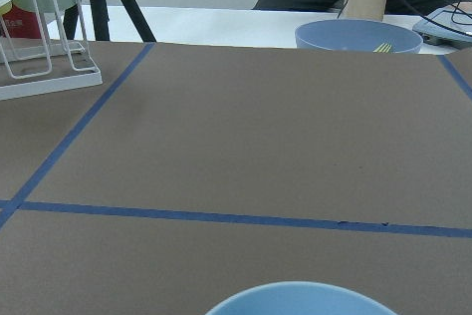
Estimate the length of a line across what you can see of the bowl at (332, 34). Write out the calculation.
True size ≈ 19.7 cm
Edge pixels: (295, 32), (420, 37)
Apparent size = √((420 - 295)² + (37 - 32)²) = 125 px
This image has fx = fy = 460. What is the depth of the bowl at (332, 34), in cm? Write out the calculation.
Depth = focal length · true size / apparent size = 460 · 19.7 / 125 = 72.5 cm
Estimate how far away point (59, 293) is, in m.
0.271
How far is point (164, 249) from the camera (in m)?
0.303
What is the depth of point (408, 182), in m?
0.371
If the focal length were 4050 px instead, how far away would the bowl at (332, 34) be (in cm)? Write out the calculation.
Depth = focal length · true size / apparent size = 4050 · 19.7 / 125 = 638.3 cm
